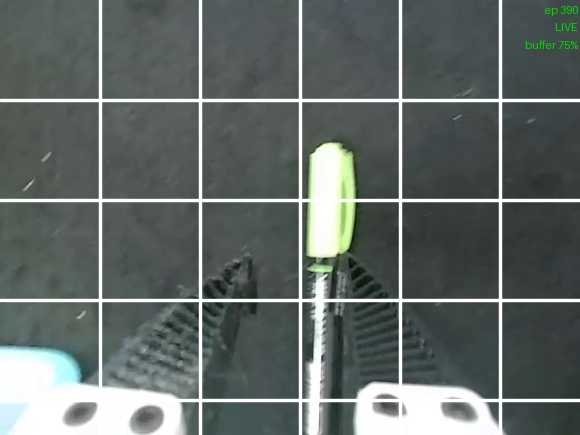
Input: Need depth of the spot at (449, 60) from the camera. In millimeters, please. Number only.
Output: 154
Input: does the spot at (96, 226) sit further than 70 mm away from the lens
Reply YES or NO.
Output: YES.
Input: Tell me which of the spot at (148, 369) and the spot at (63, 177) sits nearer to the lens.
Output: spot at (148, 369)
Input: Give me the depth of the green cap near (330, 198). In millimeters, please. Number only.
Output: 149
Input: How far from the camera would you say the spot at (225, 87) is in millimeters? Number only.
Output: 161
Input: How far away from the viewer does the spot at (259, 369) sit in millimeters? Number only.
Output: 162
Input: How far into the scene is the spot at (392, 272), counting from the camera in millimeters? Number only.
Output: 156
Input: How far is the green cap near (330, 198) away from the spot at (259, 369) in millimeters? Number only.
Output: 73
